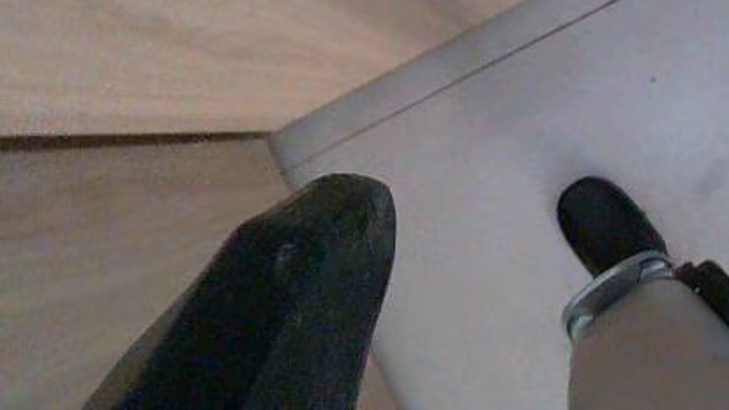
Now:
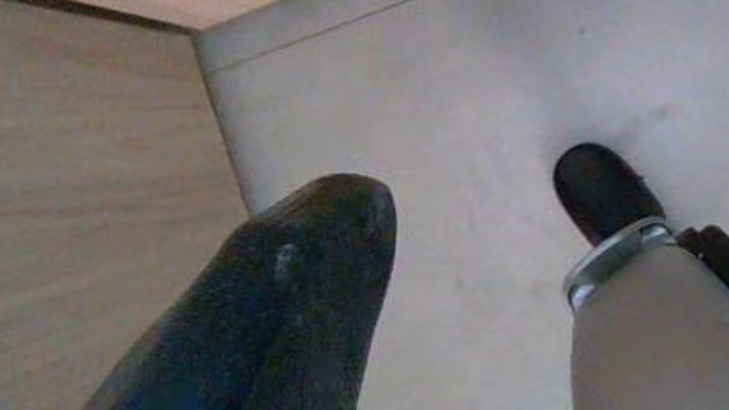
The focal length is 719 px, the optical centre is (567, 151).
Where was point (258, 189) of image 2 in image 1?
hidden
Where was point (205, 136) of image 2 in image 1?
hidden
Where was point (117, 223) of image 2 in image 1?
hidden
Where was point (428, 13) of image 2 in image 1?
[496, 82]
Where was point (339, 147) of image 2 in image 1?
[424, 227]
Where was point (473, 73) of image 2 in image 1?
[549, 136]
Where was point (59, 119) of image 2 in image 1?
[173, 253]
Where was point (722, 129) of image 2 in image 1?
out of view
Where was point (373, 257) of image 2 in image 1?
on the gripper
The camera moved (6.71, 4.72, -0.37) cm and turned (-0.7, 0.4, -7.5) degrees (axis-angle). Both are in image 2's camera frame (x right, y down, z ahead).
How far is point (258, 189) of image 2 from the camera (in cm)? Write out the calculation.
Same point in image 1: hidden, so can't triangulate
Depth by eye: about 66.4 cm
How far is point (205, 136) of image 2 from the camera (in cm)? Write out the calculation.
Same point in image 1: hidden, so can't triangulate
Depth by eye: about 61.6 cm
